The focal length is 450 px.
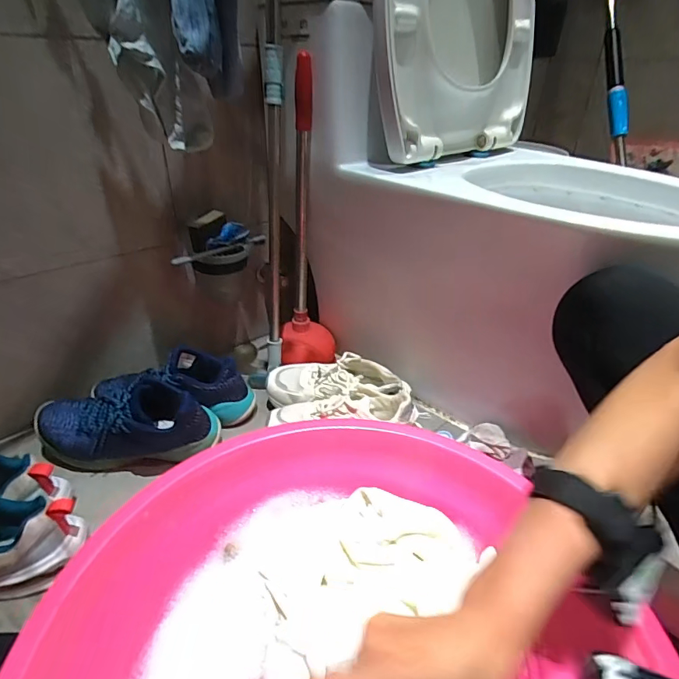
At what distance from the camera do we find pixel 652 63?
1141 mm

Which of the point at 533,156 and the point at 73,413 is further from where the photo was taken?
the point at 533,156

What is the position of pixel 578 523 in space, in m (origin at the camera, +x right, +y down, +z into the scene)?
(0.155, 0.119, 0.289)

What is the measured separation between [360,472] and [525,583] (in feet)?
0.958

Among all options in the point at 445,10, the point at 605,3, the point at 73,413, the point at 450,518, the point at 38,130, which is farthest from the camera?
the point at 605,3

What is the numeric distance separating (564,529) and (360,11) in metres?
0.698

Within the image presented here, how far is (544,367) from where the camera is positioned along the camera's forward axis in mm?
670

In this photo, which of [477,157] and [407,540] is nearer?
[407,540]

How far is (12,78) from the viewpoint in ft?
1.922

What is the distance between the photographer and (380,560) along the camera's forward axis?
45.3 cm

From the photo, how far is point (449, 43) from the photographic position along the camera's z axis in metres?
0.900

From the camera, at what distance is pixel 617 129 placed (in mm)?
1056

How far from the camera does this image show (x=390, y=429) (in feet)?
1.804

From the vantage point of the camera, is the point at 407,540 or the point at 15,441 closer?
the point at 407,540

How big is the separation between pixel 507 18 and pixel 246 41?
584mm

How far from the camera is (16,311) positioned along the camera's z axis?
2.245 feet

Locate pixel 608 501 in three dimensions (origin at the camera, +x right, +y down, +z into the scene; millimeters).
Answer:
(176, 106, 292)

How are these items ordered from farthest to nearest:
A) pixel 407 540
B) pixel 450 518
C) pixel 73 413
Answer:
pixel 73 413 → pixel 450 518 → pixel 407 540

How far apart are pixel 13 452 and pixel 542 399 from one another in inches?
33.46

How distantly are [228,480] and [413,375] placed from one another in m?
0.438

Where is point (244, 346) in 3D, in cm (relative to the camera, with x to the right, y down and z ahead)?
(-21.0, 1.5, 99.1)

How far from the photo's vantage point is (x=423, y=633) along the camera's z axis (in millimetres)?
272

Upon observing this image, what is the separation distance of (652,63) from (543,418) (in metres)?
1.053
